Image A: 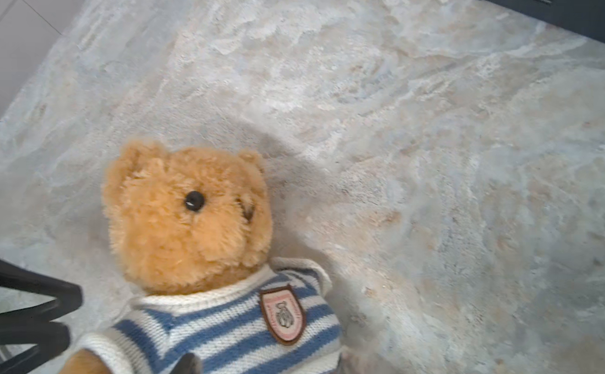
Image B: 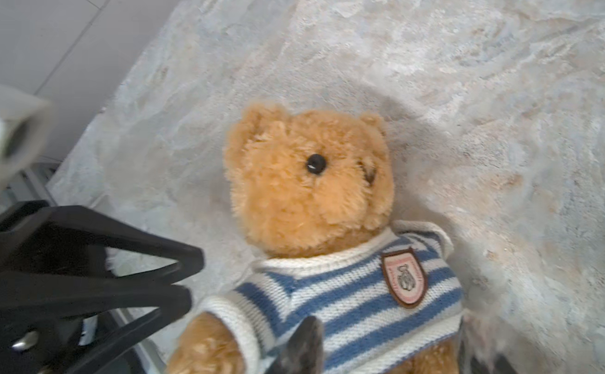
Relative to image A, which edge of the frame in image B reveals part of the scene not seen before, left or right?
left

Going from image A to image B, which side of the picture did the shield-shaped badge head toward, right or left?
right

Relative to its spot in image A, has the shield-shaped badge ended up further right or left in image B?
right

